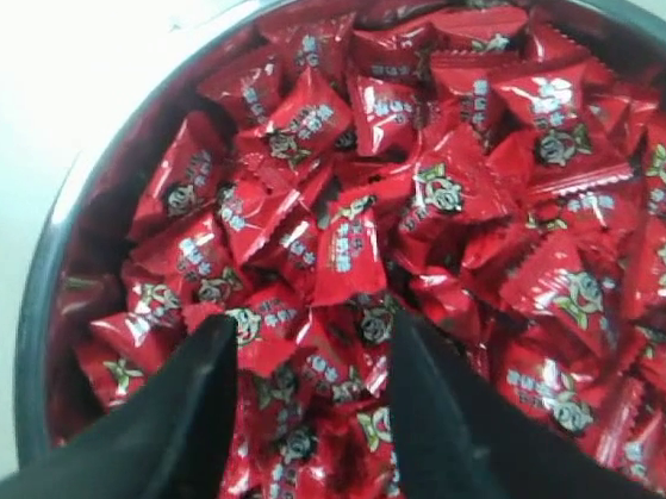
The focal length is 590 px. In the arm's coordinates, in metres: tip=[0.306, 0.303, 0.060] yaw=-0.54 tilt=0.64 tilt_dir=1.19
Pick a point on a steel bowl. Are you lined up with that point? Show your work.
Steel bowl: pixel (72, 288)
Going straight down, the gripper lands at: (332, 356)
Offset right in the picture ≈ -0.078 m
Offset up in the picture ≈ 0.019 m
Picture right, in the arm's axes = (cos(yaw), sin(yaw)) = (cos(-0.54), sin(-0.54)) = (0.858, -0.514)
Picture up, in the arm's axes = (-sin(yaw), cos(yaw)) = (0.514, 0.858)
Move = offset right * picture right + offset up * picture up = -0.078 * (0.858, -0.514) + 0.019 * (0.514, 0.858) = (-0.057, 0.056) m
Target = tip + move = (0.306, 0.303) + (-0.057, 0.056) = (0.249, 0.359) m
Length of the move = sqrt((-0.057)^2 + 0.056^2) = 0.080 m
Lined up (within 0.02 m)? 0.080 >= 0.02, so no
